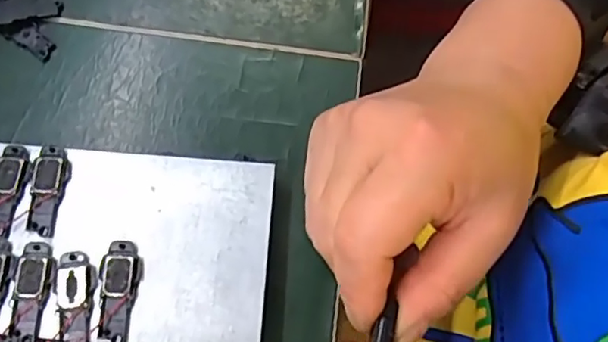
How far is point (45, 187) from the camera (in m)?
0.248
